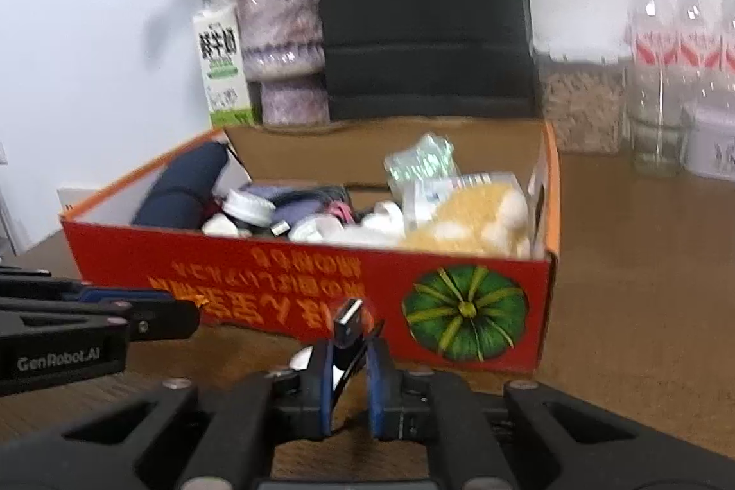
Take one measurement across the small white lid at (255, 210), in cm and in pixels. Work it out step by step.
Actual span ~ 4.1 cm
Edges: (225, 199), (273, 217)
Apparent span = sqrt((273 - 225)**2 + (217 - 199)**2) = 51 px
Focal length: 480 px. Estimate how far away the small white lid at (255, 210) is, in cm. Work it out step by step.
Depth = focal length * actual span / apparent span = 480 * 4.1 / 51 = 38.6 cm
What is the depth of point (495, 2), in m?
0.46
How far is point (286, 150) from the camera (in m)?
0.48
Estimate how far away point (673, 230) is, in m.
0.33
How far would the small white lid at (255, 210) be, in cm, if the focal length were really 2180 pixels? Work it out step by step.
Depth = focal length * actual span / apparent span = 2180 * 4.1 / 51 = 175.3 cm
